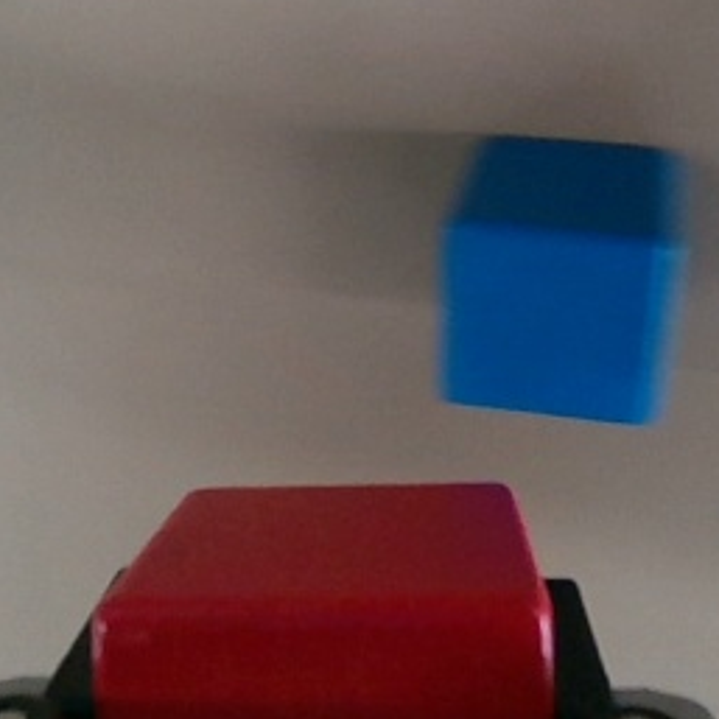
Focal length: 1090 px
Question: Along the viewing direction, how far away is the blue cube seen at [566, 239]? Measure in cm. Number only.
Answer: 23

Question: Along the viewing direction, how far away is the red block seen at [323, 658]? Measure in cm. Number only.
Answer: 11

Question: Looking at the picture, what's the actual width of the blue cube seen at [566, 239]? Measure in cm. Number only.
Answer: 5

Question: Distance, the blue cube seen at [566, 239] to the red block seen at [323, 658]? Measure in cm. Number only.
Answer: 13

